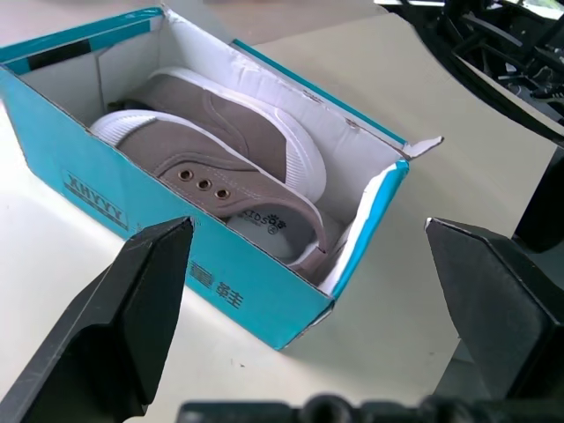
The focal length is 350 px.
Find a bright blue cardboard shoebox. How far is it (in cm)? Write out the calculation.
Pixel: (62, 78)
Edges: (36, 38), (365, 249)
Size in pixels = sqrt((365 - 36)**2 + (249 - 38)**2) = 391 px
Physical size ~ 18.9 cm
Distance = focal length * physical size / size in pixels = 350 * 18.9 / 391 = 16.9 cm
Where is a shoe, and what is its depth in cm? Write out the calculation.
Pixel: (253, 127)
Edges: (147, 81), (325, 169)
Size in pixels = sqrt((325 - 147)**2 + (169 - 81)**2) = 199 px
Physical size ~ 13.4 cm
Distance = focal length * physical size / size in pixels = 350 * 13.4 / 199 = 23.6 cm
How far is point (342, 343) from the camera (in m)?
0.202
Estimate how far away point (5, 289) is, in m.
0.166
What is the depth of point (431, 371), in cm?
21.0
